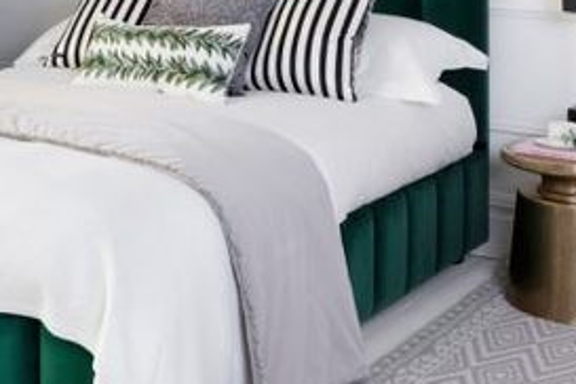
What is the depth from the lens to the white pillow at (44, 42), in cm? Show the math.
Edge pixels: (18, 67), (70, 18)
Physical span parallel to the image plane ≈ 25.8 cm
Apparent span = √((70 − 18)² + (67 − 18)²) = 71 px
Focal length ≈ 1230 px
Depth = focal length × physical span ÷ apparent span = 1230 × 25.8 ÷ 71 = 447.0 cm
